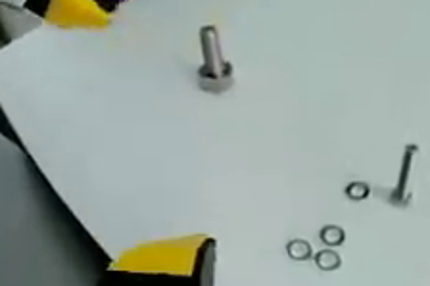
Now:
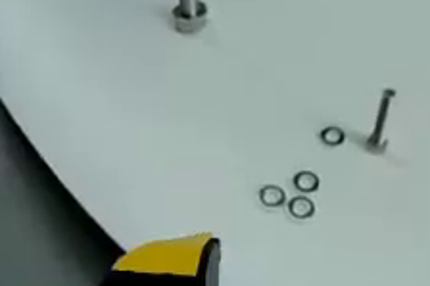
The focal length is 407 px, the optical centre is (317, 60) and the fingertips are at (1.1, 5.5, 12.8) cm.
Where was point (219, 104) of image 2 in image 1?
[246, 162]
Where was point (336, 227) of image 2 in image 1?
[362, 279]
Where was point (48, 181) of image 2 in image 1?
[76, 232]
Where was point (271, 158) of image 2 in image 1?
[298, 213]
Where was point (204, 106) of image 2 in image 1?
[231, 164]
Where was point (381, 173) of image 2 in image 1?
[405, 225]
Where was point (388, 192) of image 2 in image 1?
[412, 243]
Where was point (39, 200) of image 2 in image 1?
[65, 248]
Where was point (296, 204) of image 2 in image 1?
[322, 257]
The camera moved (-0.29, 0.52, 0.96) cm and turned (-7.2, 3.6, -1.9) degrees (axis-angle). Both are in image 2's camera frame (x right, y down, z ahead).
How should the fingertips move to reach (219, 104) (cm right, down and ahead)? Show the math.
Match in image 1: (246, 162)
Lens distortion: small
With the camera's turn undone = (246, 162) rotated by (7.2, -3.6, 1.9) degrees = (219, 107)
Disparity in y = 107 - 104 = 3 px, too small to triangulate
Depth by eye: about 33.0 cm
Right of the camera: about -8.1 cm
Down from the camera: about 3.7 cm
Offset = (right, down, depth) - fingertips = (-8.1, 3.7, 33.0) - (1.1, 5.5, 12.8) = (-9.2, -1.8, 20.2) cm
Would closing now pinch that exact spot? no
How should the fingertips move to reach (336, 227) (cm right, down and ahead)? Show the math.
Match in image 1: (362, 279)
Lens distortion: too large to triangulate
Depth by eye: about 25.5 cm
Right of the camera: about 1.3 cm
Down from the camera: about 11.2 cm
Offset = (right, down, depth) - fingertips = (1.3, 11.2, 25.5) - (1.1, 5.5, 12.8) = (0.2, 5.7, 12.7) cm
Would closing now pinch that exact spot? no
